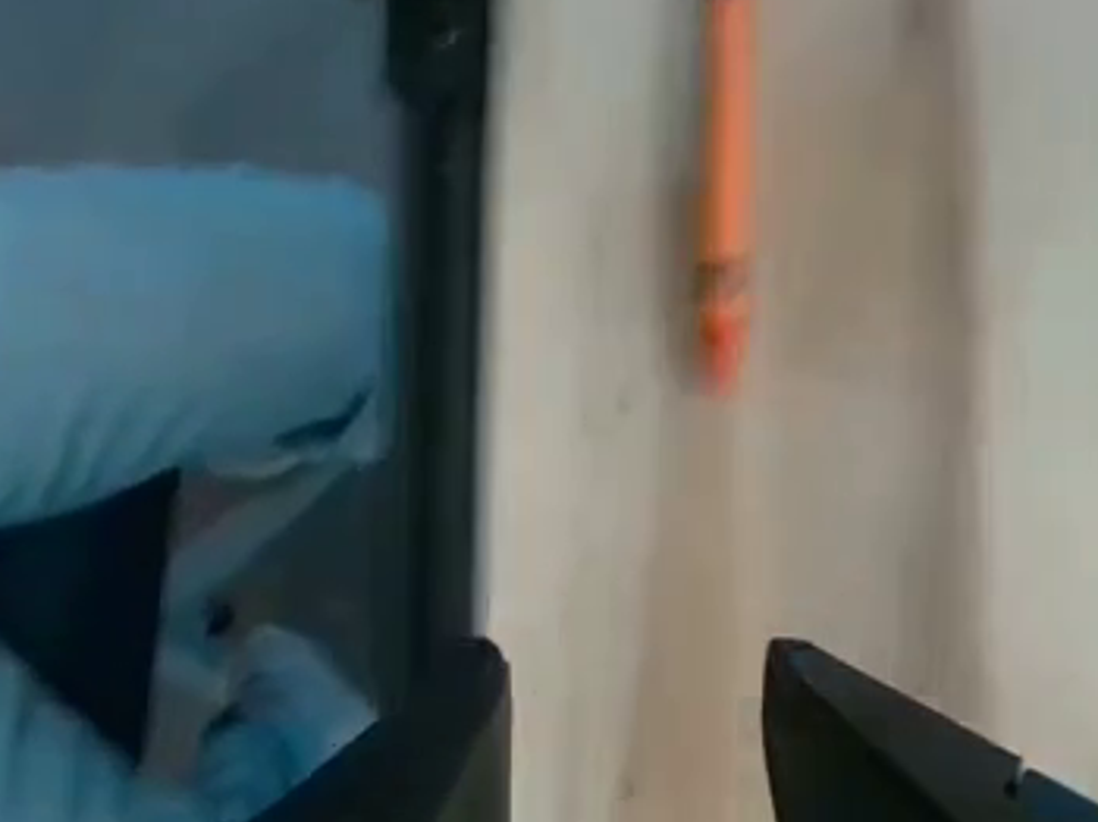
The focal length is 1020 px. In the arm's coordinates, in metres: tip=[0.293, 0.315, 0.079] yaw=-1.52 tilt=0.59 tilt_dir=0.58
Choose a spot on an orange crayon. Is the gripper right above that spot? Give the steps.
Orange crayon: pixel (735, 277)
Spot straight below the gripper: (764, 668)
Offset right in the picture ≈ -0.002 m
Offset up in the picture ≈ 0.073 m
Picture right, in the arm's axes = (cos(yaw), sin(yaw)) = (cos(-1.52), sin(-1.52)) = (0.051, -0.999)
Picture up, in the arm's axes = (-sin(yaw), cos(yaw)) = (0.999, 0.051)
Move = offset right · picture right + offset up · picture up = -0.002 · (0.051, -0.999) + 0.073 · (0.999, 0.051) = (0.073, 0.006) m
Goal = tip + move = (0.293, 0.315) + (0.073, 0.006) = (0.366, 0.321) m
Length of the move = √(0.073² + 0.006²) = 0.073 m
Lined up (within 0.02 m)? 0.073 ≥ 0.02, so no
